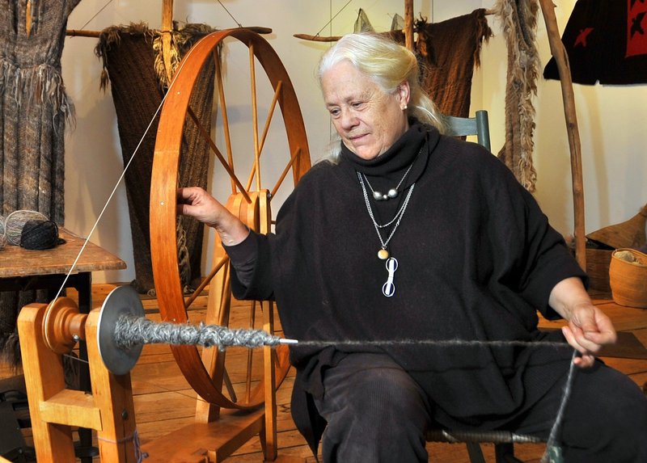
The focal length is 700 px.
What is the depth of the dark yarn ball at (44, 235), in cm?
203.3
